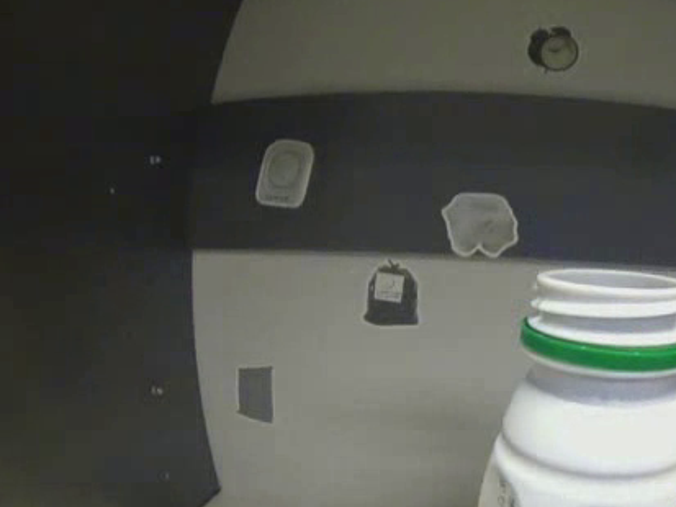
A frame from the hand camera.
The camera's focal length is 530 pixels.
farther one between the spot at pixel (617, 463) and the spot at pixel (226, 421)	The spot at pixel (226, 421)
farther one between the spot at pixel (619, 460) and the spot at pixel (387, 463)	The spot at pixel (387, 463)
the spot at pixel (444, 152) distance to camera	32 centimetres
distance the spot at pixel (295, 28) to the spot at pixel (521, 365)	31 centimetres
